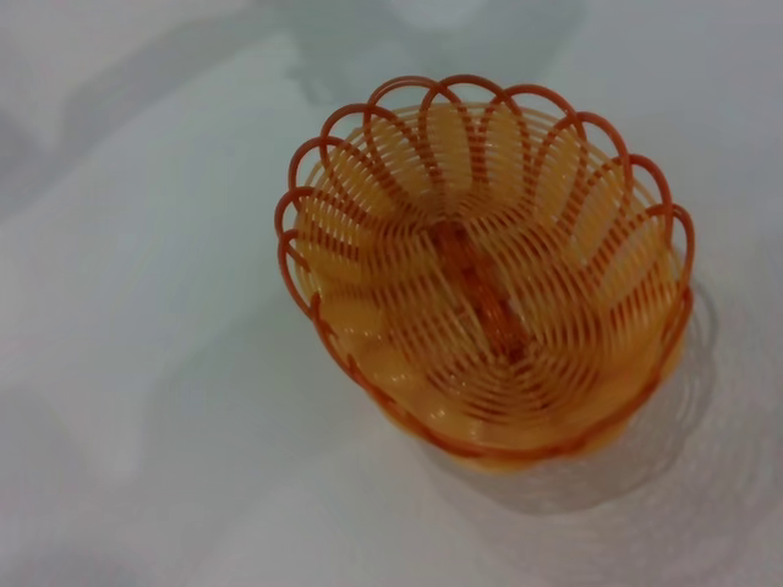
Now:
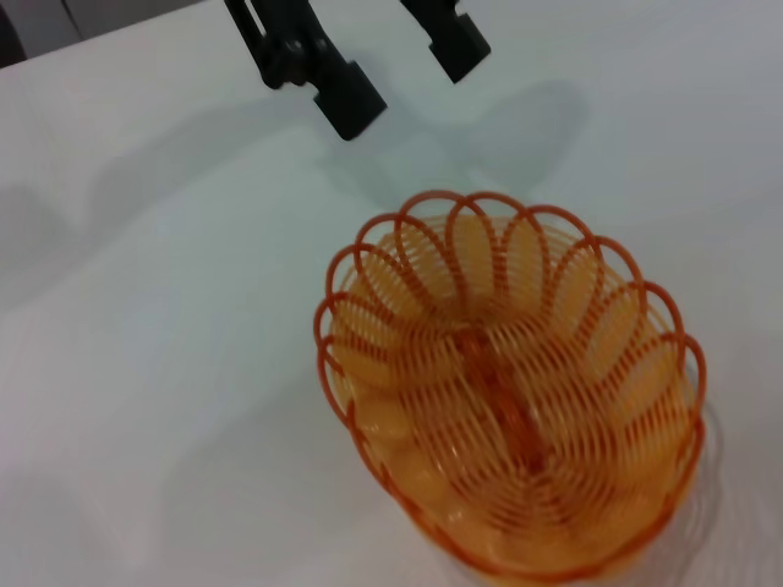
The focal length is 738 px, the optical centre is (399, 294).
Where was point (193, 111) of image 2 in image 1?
[159, 31]
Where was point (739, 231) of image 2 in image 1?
[732, 114]
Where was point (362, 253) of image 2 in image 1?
[329, 148]
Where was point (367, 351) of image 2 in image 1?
[341, 251]
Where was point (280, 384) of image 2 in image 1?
[258, 296]
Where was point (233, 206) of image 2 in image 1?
[203, 122]
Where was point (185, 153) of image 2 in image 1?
[152, 73]
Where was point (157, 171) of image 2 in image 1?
[123, 93]
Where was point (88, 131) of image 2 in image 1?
[52, 58]
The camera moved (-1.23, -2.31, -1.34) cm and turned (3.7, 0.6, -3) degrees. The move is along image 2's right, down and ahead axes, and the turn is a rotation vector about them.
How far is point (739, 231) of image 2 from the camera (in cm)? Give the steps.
Match in image 1: (732, 114)
Lens distortion: small
Corrected for the turn = (732, 114) rotated by (-3.7, -0.6, 3) degrees = (726, 182)
Parallax in y = 182 - 231 = -49 px
Pixels from centre = 182 - 294 = -112 px
Depth = (focal length × move down - pixels from centre × move ahead) / parallax = (738 × (-2.31) - (-112) × (-1.34)) / (-49) = (-1704.78 - 150.08) / (-49) = -1854.86 / (-49) = 37.9 cm
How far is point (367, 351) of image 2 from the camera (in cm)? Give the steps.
Match in image 1: (341, 251)
Lens distortion: small
Corrected for the turn = (341, 251) rotated by (-3.7, -0.6, 3) degrees = (334, 295)
Parallax in y = 295 - 351 = -56 px
Pixels from centre = 295 - 294 = 1 px
Depth = (focal length × move down - pixels from centre × move ahead) / parallax = (738 × (-2.31) - 1 × (-1.34)) / (-56) = (-1704.78 - (-1.34)) / (-56) = -1703.44 / (-56) = 30.4 cm
